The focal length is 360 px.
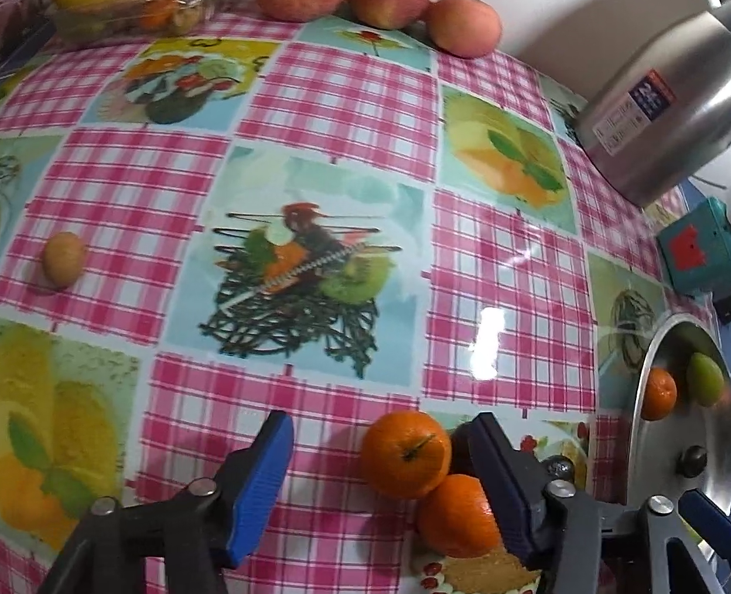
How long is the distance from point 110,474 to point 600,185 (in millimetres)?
404

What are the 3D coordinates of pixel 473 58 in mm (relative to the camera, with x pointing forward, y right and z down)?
(292, 105, -241)

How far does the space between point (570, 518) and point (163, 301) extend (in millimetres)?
171

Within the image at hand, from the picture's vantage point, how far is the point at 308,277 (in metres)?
0.169

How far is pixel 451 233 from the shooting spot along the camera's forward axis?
0.652 ft

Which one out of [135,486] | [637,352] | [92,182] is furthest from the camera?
[637,352]

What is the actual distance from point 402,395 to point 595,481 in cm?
14.2

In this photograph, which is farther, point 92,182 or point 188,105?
point 188,105

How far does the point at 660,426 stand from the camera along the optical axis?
198mm

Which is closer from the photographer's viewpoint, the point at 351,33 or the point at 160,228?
the point at 160,228

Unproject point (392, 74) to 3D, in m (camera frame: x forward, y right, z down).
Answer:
(0.240, 0.019, -0.173)

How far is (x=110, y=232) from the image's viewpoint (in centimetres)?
15.0

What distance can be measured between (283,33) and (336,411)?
0.292 m

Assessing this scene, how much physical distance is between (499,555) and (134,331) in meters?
0.210

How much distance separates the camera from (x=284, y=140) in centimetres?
19.3

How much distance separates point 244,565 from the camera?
11.5 cm

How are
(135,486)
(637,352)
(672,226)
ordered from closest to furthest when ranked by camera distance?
1. (135,486)
2. (637,352)
3. (672,226)

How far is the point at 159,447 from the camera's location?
12.5 centimetres

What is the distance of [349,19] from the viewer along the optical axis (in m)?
0.271

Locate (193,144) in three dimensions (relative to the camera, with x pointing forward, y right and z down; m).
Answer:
(0.178, -0.099, -0.089)

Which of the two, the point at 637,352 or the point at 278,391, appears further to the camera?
the point at 637,352

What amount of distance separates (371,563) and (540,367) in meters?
0.137

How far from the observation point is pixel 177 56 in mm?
202
